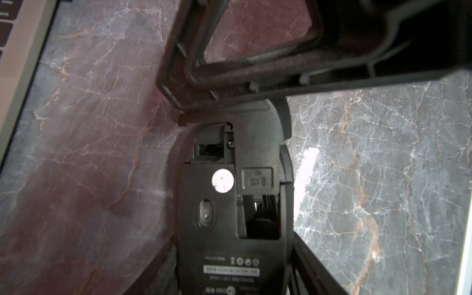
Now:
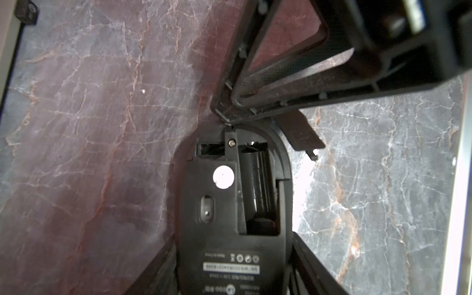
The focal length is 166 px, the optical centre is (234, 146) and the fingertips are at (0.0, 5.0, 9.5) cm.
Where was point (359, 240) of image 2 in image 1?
[379, 246]
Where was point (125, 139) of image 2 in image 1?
[155, 124]
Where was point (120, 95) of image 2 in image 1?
[153, 80]
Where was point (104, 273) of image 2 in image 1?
[126, 258]
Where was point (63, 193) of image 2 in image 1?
[90, 172]
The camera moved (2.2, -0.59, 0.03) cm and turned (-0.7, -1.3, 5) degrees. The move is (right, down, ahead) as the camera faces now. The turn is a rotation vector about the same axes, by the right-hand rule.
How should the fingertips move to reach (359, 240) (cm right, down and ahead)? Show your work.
Same point in image 1: (379, 246)
Lens distortion: small
With the camera's turn undone = (379, 246) rotated by (0.7, 1.3, -5) degrees = (393, 232)
Parallax in x = 393 − 359 = 34 px
Pixels from centre = 393 − 234 = 159 px
Depth = (focal length × move right − pixels from centre × move ahead) / parallax = (166 × 2.2 − 159 × 0.03) / 34 = (365.2 − 4.77) / 34 = 360.43 / 34 = 10.6 cm
Right of the camera ≈ 8.0 cm
Down from the camera ≈ 5.7 cm
From the fingertips = (right, down, depth) − fingertips = (8.0, 5.7, 10.6) − (0.0, 5.0, 9.5) = (8.0, 0.7, 1.1) cm
Between the fingers? no
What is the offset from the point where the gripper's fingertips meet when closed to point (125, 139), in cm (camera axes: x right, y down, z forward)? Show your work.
Same point in image 1: (155, 124)
Lens distortion: small
With the camera's turn undone = (155, 124) rotated by (0.7, 1.3, -5) degrees = (158, 129)
Parallax in x = 158 − 125 = 33 px
Pixels from centre = 158 − 234 = -76 px
Depth = (focal length × move right − pixels from centre × move ahead) / parallax = (166 × 2.2 − (-76) × 0.03) / 33 = (365.2 − (-2.28)) / 33 = 367.48 / 33 = 11.1 cm
Right of the camera = (x − centre x) × depth / focal length = (125 − 234) × 11.1 / 166 = -7.3 cm
Down from the camera = (y − centre y) × depth / focal length = (139 − 146) × 11.1 / 166 = -0.5 cm
From the fingertips = (right, down, depth) − fingertips = (-7.3, -0.5, 11.1) − (0.0, 5.0, 9.5) = (-7.3, -5.5, 1.6) cm
Between the fingers? no
